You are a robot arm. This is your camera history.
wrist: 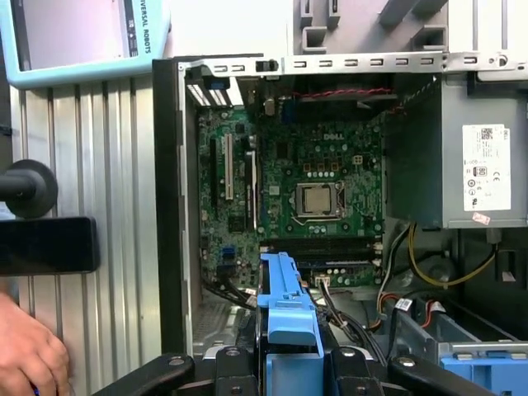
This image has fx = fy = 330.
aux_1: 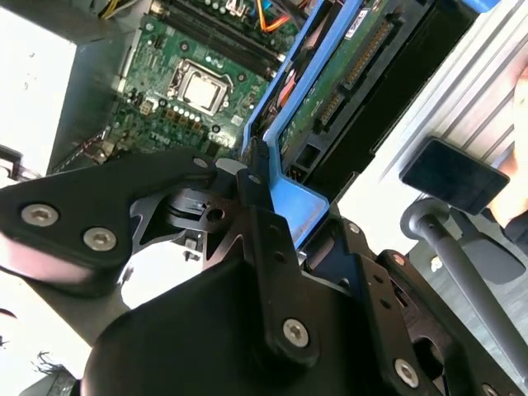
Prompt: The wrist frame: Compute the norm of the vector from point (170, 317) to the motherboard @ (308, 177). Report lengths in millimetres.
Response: The distance is about 246 mm.

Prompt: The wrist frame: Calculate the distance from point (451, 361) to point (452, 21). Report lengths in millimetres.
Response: I get 431 mm.

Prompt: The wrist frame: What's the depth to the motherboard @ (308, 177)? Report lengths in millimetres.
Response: Close to 435 mm.

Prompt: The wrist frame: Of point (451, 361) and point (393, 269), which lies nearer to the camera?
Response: Point (451, 361) is in front.

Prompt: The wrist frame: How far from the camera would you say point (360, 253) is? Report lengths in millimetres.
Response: Approximately 432 mm.

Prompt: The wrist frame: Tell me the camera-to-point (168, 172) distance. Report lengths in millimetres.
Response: It's 284 mm away.

